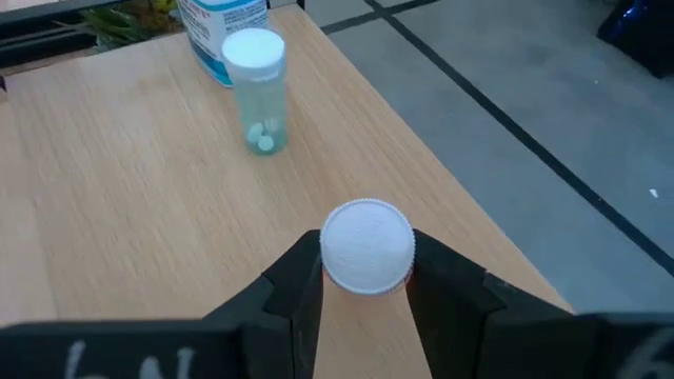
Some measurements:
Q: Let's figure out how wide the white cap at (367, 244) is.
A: 2.5 centimeters.
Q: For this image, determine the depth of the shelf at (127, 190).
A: 17.0 centimeters.
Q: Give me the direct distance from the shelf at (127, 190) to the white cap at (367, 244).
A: 13.8 centimeters.
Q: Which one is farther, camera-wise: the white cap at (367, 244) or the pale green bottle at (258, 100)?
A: The pale green bottle.
